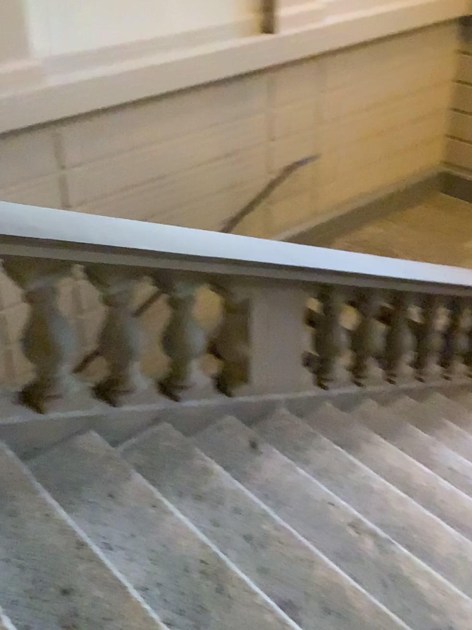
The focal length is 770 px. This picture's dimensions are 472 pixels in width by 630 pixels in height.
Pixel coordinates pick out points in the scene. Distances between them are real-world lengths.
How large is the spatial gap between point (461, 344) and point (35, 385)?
2.73 metres

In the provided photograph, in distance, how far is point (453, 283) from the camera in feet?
12.6

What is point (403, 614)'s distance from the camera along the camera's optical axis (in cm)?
251

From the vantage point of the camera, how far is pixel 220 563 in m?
2.41

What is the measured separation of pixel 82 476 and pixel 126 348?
0.51 meters

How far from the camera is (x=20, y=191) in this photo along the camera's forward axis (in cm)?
482

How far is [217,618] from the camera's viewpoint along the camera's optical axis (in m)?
2.21

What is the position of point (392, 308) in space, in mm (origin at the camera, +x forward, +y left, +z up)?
(4075, -820, 36)

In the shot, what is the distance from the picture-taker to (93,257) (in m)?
2.55

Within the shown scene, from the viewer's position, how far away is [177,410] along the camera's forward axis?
10.5ft

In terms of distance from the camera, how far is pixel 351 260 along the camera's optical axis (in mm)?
3429

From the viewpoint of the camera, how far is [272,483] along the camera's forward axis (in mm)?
3095

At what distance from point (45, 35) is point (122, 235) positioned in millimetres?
2593

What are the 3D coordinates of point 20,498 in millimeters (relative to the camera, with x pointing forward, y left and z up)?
(2358, 647, -547)

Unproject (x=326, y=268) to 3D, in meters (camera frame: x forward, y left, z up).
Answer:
(3.27, -0.38, 0.20)

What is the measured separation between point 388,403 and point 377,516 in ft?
4.07

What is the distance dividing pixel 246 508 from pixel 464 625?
79 centimetres
